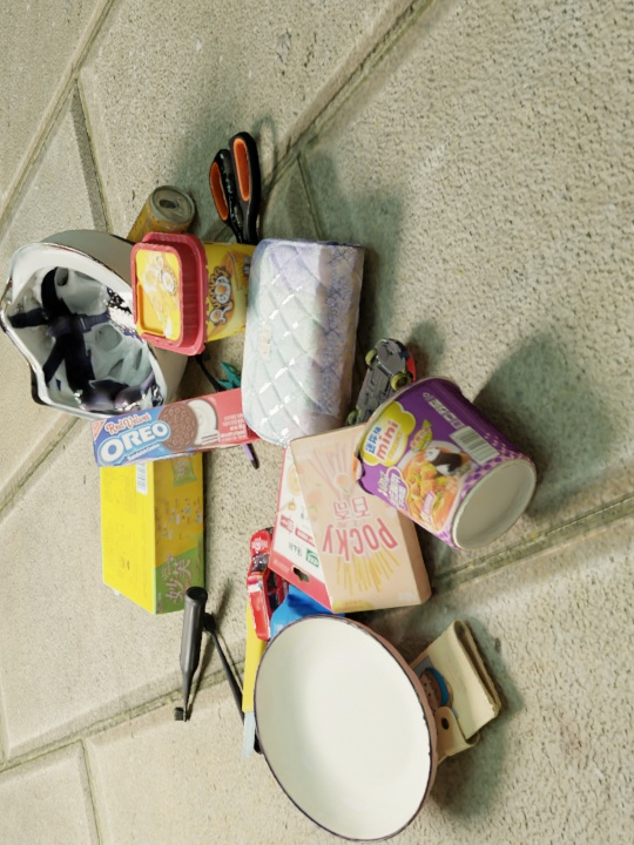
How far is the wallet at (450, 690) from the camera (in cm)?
88.0
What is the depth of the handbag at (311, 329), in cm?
100.2
